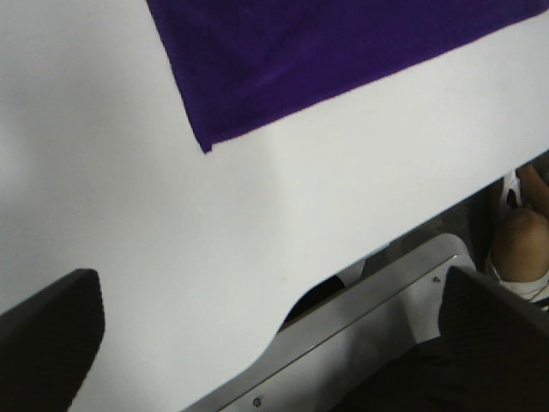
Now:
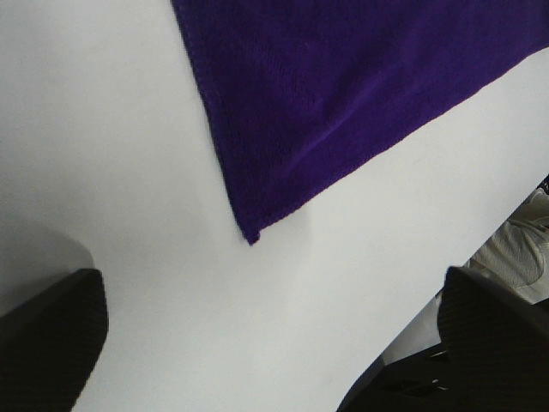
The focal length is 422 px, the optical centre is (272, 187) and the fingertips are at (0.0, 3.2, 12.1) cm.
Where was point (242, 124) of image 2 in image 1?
[194, 65]
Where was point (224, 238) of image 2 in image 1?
[184, 146]
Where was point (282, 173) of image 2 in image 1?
[230, 104]
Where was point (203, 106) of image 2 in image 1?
[165, 51]
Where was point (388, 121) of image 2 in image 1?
[333, 74]
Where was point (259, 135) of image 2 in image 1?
[209, 74]
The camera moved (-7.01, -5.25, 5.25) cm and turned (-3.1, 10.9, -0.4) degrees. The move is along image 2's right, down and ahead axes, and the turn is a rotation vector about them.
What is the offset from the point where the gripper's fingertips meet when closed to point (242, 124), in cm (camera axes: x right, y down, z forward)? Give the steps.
Match in image 1: (194, 65)
Lens distortion: small
Without the rotation = (194, 65) rotated by (3.1, -10.9, 0.4) degrees = (106, 31)
Shift in x = 106 - 242 = -136 px
Pixels from centre = 106 - 272 = -166 px
Depth = (focal length * move right - pixels from centre * move ahead) / shift = (422 * (-7.01) - (-166) * 5.25) / (-136) = (-2958.22 - (-871.5)) / (-136) = -2086.72 / (-136) = 15.3 cm
Right of the camera = (x - centre x) * depth / focal length = (242 - 272) * 15.3 / 422 = -1.1 cm
Down from the camera = (y - centre y) * depth / focal length = (124 - 187) * 15.3 / 422 = -2.3 cm
From the fingertips = (right, down, depth) - fingertips = (-1.1, -2.3, 15.3) - (0.0, 3.2, 12.1) = (-1.1, -5.5, 3.2) cm
Between the fingers? no
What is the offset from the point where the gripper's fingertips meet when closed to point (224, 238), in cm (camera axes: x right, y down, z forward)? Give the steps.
Match in image 1: (184, 146)
Lens distortion: small
Without the rotation = (184, 146) rotated by (3.1, -10.9, 0.4) degrees = (95, 119)
Shift in x = 95 - 224 = -129 px
Pixels from centre = 95 - 272 = -177 px
Depth = (focal length * move right - pixels from centre * move ahead) / shift = (422 * (-7.01) - (-177) * 5.25) / (-129) = (-2958.22 - (-929.25)) / (-129) = -2028.97 / (-129) = 15.7 cm
Right of the camera = (x - centre x) * depth / focal length = (224 - 272) * 15.7 / 422 = -1.8 cm
Down from the camera = (y - centre y) * depth / focal length = (238 - 187) * 15.7 / 422 = 1.9 cm
From the fingertips = (right, down, depth) - fingertips = (-1.8, 1.9, 15.7) - (0.0, 3.2, 12.1) = (-1.8, -1.3, 3.6) cm
Between the fingers? no
